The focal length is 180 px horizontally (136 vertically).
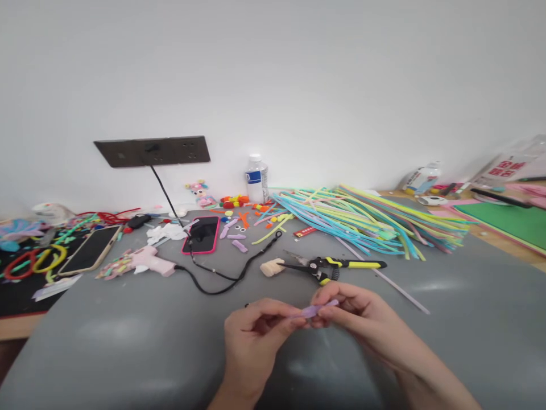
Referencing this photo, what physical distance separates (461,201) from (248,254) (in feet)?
2.224

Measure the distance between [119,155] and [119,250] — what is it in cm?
30.5

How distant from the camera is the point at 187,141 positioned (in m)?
0.406

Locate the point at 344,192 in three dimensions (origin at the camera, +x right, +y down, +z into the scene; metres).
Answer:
(0.211, -0.050, 0.565)

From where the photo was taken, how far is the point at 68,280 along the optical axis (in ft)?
1.036

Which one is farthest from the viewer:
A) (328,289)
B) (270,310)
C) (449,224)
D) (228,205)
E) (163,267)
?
(228,205)

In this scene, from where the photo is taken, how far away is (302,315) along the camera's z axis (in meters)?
0.190

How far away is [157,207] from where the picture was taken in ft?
1.808

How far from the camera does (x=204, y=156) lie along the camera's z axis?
445 mm

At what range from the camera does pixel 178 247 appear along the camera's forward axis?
1.271ft

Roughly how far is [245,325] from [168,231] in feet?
1.095

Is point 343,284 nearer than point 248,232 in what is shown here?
Yes

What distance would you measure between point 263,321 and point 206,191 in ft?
1.432

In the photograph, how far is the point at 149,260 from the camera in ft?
1.092

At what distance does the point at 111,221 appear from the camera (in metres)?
0.480

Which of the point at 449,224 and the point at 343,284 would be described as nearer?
the point at 343,284

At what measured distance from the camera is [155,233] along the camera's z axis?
1.340 feet

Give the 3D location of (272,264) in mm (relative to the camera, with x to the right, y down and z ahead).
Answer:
(-3, 149, 337)

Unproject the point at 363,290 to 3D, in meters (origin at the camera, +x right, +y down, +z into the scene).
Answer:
(0.105, 0.134, 0.223)

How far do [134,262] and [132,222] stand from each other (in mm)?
194

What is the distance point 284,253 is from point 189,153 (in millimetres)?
388

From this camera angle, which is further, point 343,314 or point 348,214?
point 348,214

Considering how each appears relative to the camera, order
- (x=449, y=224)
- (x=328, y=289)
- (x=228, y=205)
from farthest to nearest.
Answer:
(x=228, y=205) → (x=449, y=224) → (x=328, y=289)
